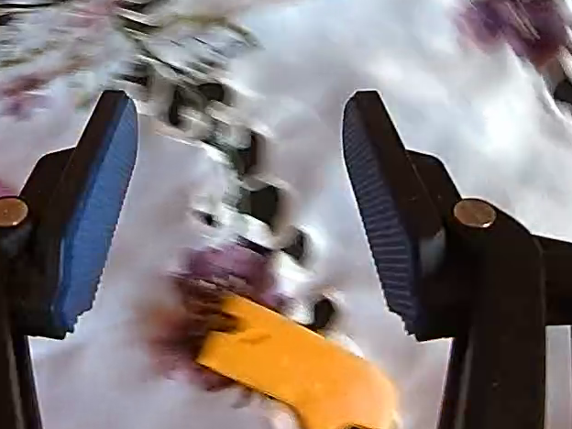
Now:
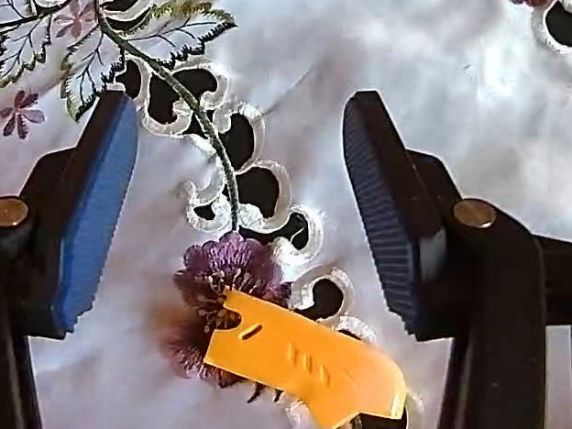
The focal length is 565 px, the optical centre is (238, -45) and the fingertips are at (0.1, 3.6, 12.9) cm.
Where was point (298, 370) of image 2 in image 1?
[293, 377]
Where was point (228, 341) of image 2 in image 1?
[224, 344]
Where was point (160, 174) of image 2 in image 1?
[163, 176]
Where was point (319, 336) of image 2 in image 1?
[315, 347]
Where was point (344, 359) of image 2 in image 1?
[337, 371]
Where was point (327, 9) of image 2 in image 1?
[346, 43]
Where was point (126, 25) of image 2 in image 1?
[144, 27]
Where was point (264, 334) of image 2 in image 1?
[261, 340]
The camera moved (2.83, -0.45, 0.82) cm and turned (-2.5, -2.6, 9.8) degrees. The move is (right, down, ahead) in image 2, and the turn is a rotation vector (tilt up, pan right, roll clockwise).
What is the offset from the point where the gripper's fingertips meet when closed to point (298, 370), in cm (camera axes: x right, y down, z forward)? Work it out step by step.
Same point in image 1: (293, 377)
Lens distortion: too large to triangulate
Depth by eye ≈ 13.7 cm
Right of the camera ≈ 1.8 cm
Down from the camera ≈ 12.6 cm
From the fingertips = (right, down, depth) - fingertips = (1.8, 12.6, 13.7) - (0.1, 3.6, 12.9) = (1.7, 9.0, 0.8) cm
Between the fingers? no
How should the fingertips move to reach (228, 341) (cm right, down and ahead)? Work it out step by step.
Same point in image 1: (224, 344)
Lens distortion: too large to triangulate
Depth by eye ≈ 15.1 cm
Right of the camera ≈ -0.3 cm
Down from the camera ≈ 12.4 cm
From the fingertips = (right, down, depth) - fingertips = (-0.3, 12.4, 15.1) - (0.1, 3.6, 12.9) = (-0.4, 8.8, 2.2) cm
Between the fingers? no
